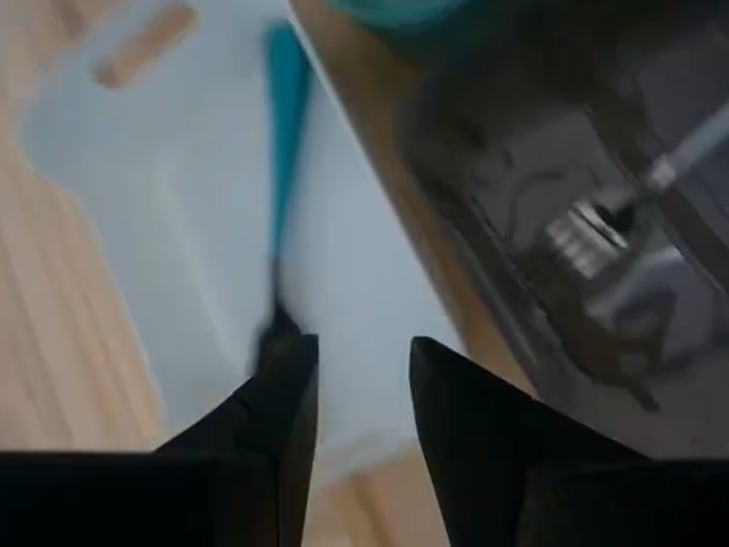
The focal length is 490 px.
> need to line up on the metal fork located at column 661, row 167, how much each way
12 cm right; 3 cm up
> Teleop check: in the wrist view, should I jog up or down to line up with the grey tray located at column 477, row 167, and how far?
3 cm up
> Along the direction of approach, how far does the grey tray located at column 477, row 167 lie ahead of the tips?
12 cm
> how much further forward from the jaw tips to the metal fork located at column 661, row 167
9 cm
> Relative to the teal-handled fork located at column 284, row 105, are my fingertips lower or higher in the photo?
lower
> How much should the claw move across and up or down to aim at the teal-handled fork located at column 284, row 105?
3 cm left; 5 cm up
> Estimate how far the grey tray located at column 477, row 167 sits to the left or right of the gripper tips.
5 cm right
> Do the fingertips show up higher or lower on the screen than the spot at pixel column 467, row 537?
higher
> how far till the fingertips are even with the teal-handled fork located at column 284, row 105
16 cm
